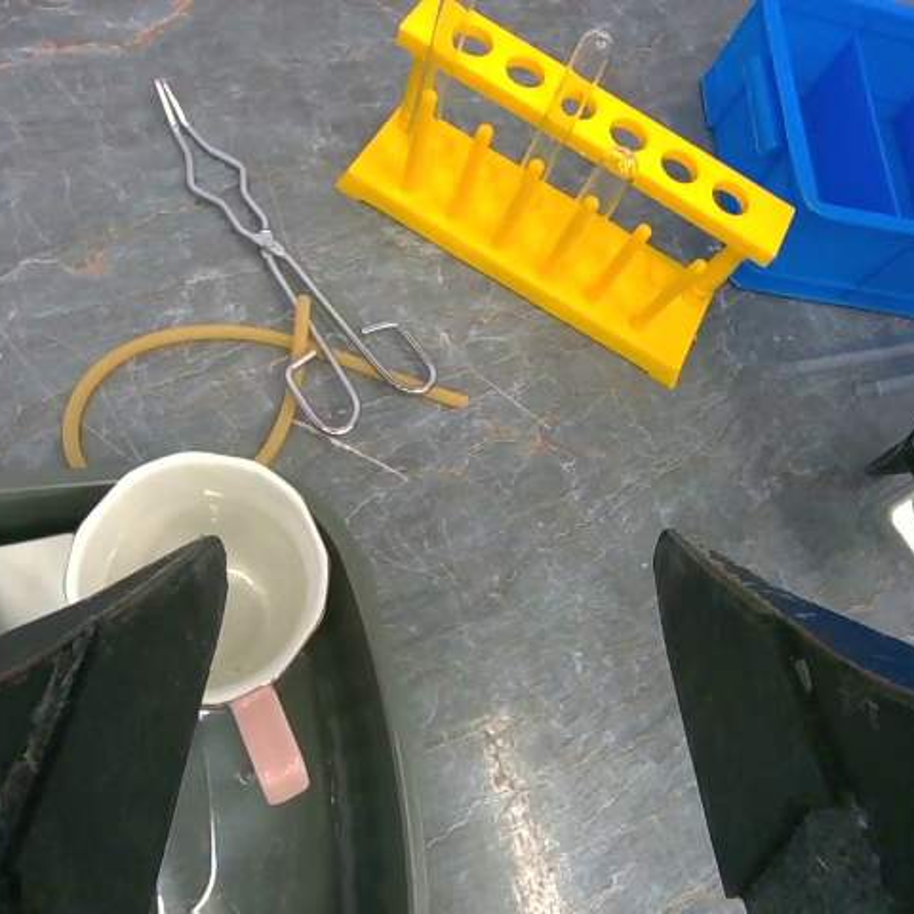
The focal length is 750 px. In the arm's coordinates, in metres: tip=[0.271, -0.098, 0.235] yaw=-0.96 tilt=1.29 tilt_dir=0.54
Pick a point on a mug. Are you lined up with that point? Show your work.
Mug: at (178, 499)
Going straight down, the gripper lands at: (347, 670)
Offset right in the picture ~ -0.067 m
Offset up in the picture ~ 0.046 m
Picture right, in the arm's axes = (cos(yaw), sin(yaw)) = (cos(-0.96), sin(-0.96)) = (0.574, -0.819)
Picture up, in the arm's axes = (-sin(yaw), cos(yaw)) = (0.819, 0.574)
Move = offset right * picture right + offset up * picture up = -0.067 * (0.574, -0.819) + 0.046 * (0.819, 0.574) = (-0.001, 0.081) m
New position = tip + move = (0.271, -0.098) + (-0.001, 0.081) = (0.270, -0.017) m
Length of the move = sqrt((-0.001)**2 + 0.081**2) = 0.081 m
Lined up (within 0.02 m)? 0.081 >= 0.02, so no
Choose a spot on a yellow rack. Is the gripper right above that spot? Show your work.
Yellow rack: at (545, 242)
Going straight down, the gripper lands at: (347, 670)
Offset right in the picture ~ 0.108 m
Offset up in the picture ~ 0.255 m
Picture right, in the arm's axes = (cos(yaw), sin(yaw)) = (cos(-0.96), sin(-0.96)) = (0.574, -0.819)
Picture up, in the arm's axes = (-sin(yaw), cos(yaw)) = (0.819, 0.574)
Move = offset right * picture right + offset up * picture up = 0.108 * (0.574, -0.819) + 0.255 * (0.819, 0.574) = (0.271, 0.058) m
New position = tip + move = (0.271, -0.098) + (0.271, 0.058) = (0.542, -0.040) m
Length of the move = sqrt(0.271**2 + 0.058**2) = 0.277 m
Lined up (within 0.02 m)? 0.277 >= 0.02, so no
